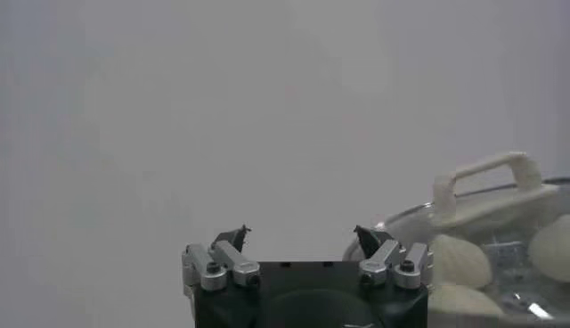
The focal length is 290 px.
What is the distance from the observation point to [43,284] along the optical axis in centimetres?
46.8

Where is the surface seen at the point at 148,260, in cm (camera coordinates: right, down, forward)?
(-23.7, 16.3, 49.9)

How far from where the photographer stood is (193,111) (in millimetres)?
502

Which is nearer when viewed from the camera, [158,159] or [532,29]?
[158,159]

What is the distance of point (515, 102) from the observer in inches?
25.67

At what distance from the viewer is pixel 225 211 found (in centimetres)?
52.1

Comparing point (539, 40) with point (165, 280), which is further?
point (539, 40)

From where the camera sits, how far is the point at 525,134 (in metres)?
0.652

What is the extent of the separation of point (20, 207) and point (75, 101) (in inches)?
7.34

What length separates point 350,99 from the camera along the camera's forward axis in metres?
0.565

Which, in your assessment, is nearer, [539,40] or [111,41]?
[111,41]

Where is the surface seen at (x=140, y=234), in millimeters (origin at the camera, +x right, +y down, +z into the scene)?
(-249, 118, 495)

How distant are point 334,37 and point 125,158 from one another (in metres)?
0.431

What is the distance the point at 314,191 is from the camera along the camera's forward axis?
549 mm

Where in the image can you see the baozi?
(459, 261)

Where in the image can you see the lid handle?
(485, 179)

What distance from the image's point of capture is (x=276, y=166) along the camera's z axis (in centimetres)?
53.5

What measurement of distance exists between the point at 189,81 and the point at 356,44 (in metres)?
0.323

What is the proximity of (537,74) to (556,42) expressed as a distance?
0.323ft
